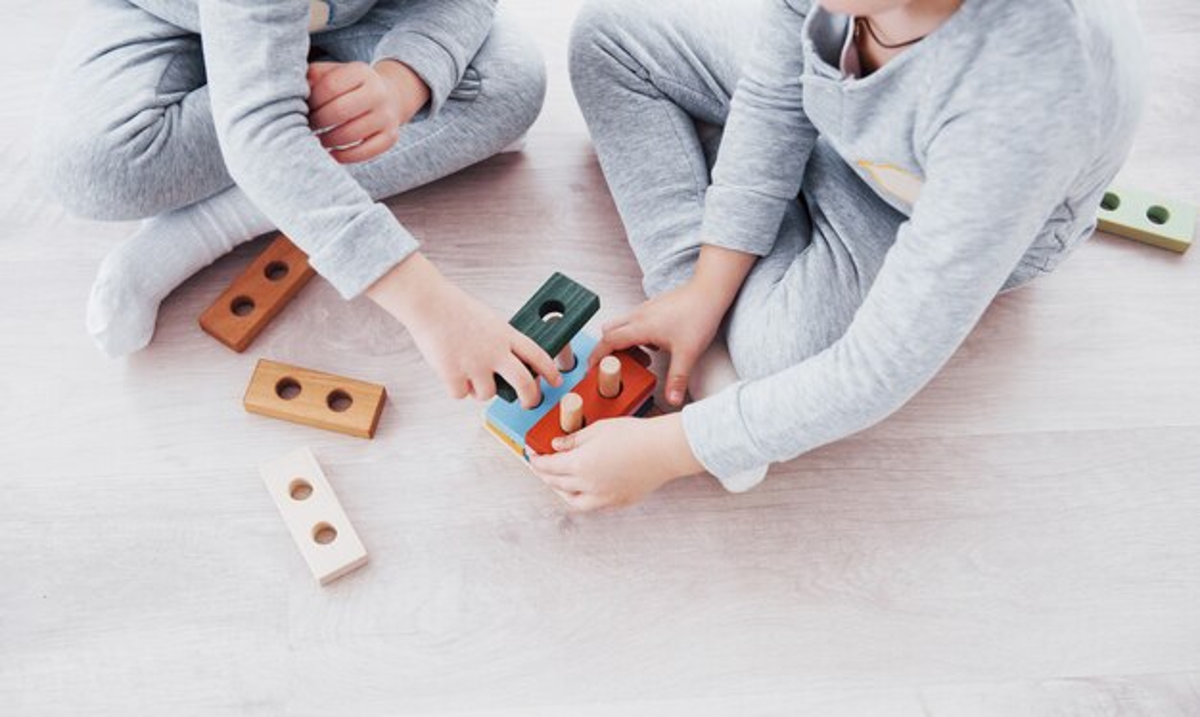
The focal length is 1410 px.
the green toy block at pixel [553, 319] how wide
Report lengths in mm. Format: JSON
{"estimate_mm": 36}
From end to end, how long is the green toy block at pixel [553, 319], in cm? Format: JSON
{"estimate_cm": 8.5}
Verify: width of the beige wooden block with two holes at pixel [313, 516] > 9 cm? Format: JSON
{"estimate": false}
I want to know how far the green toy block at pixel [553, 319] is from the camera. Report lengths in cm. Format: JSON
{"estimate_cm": 88.7}
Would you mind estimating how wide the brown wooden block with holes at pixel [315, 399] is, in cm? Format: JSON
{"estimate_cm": 3.6}
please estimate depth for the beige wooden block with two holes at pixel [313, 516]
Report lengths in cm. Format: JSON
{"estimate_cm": 90.6}
